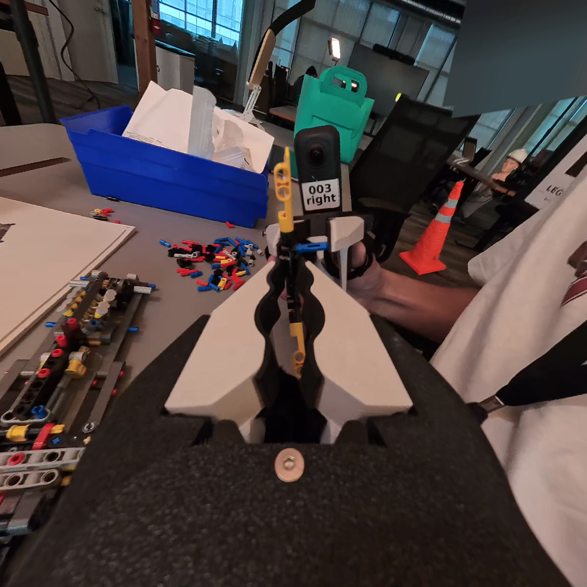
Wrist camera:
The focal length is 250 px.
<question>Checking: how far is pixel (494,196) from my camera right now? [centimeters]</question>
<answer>327.4 centimeters</answer>
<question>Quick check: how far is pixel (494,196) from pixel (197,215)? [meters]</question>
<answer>4.176 meters</answer>
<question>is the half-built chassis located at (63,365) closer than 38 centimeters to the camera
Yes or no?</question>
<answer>yes</answer>
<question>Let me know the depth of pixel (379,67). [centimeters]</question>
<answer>485.9 centimeters</answer>
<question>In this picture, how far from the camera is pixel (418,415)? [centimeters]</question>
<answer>6.3 centimeters</answer>
